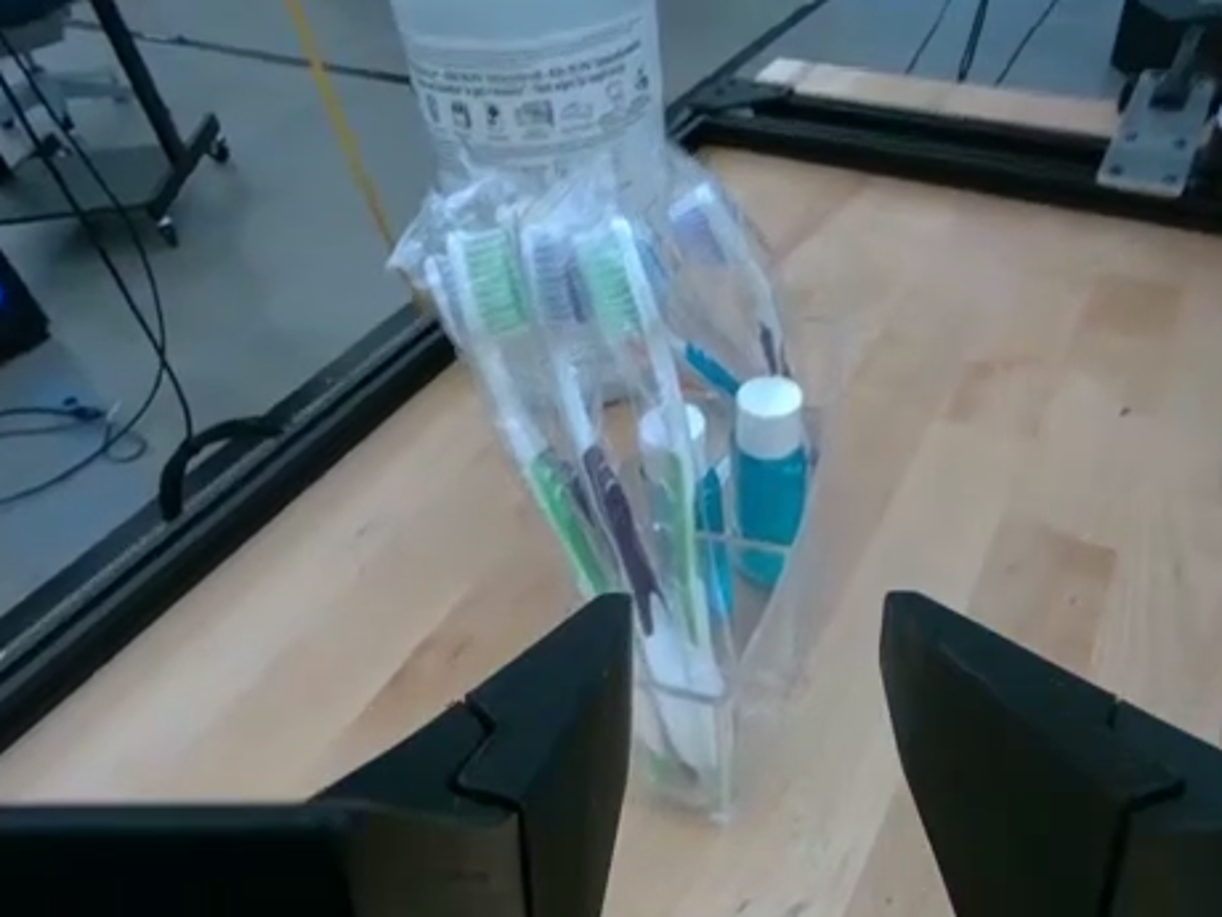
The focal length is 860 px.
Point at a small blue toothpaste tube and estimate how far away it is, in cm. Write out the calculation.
Location: (769, 474)
Edge pixels: (734, 481), (808, 481)
Span in pixels = 808 − 734 = 74 px
Actual span ≈ 2.7 cm
Depth = focal length × actual span ÷ span in pixels = 860 × 2.7 ÷ 74 = 31.4 cm
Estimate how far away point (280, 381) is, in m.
1.917
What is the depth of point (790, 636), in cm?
33.4
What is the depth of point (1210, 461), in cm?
38.5
